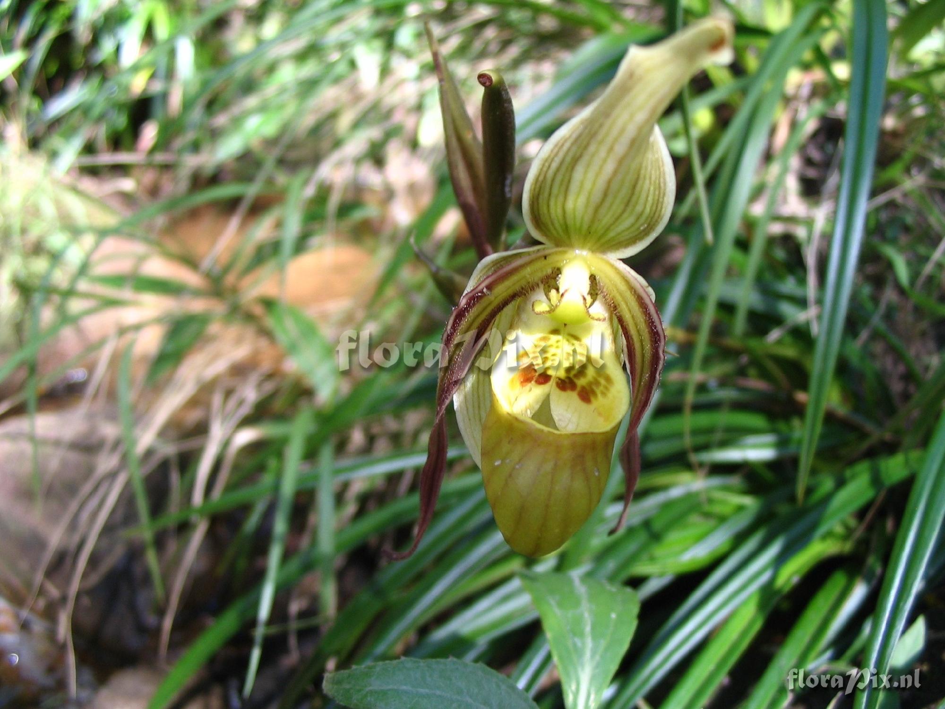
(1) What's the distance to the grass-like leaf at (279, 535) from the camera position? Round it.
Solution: 10 inches
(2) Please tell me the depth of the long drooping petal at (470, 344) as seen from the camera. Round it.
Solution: 7 inches
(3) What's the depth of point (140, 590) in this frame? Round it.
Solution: 13 inches
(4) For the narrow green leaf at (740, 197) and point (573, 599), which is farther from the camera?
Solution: the narrow green leaf at (740, 197)
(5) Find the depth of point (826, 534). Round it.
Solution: 9 inches
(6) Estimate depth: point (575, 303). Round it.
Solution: 7 inches
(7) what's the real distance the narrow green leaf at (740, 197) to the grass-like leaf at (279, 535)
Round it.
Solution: 7 inches
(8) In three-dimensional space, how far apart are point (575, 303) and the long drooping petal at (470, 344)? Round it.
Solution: 1 inch
